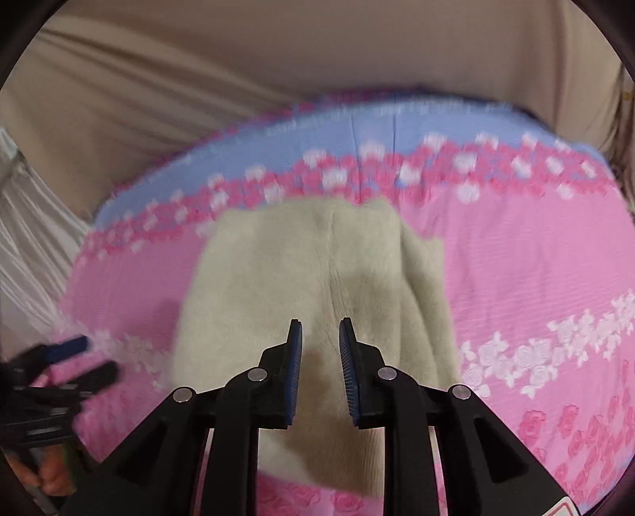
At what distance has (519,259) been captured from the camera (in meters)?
0.212

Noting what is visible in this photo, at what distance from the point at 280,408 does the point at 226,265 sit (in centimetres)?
18.5

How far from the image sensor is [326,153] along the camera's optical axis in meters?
0.367

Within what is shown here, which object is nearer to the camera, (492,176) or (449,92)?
(492,176)

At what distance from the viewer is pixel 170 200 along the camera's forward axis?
0.444 m

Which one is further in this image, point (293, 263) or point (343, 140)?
point (343, 140)

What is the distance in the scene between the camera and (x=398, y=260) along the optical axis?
0.184 m

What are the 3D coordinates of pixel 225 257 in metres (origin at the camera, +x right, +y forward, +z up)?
(-0.094, 0.235, 0.010)

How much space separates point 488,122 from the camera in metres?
0.306

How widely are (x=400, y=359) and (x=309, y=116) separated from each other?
493 millimetres

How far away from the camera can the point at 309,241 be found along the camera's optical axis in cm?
20.5

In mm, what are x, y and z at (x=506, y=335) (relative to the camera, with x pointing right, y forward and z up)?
(185, 184, -68)

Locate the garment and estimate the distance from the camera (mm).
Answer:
[302,270], 193 mm

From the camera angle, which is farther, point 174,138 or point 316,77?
point 174,138

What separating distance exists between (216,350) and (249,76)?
485 mm

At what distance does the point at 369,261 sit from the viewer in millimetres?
183

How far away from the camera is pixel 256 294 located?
196 millimetres

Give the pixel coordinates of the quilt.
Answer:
[535,258]

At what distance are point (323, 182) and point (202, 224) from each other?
0.207m
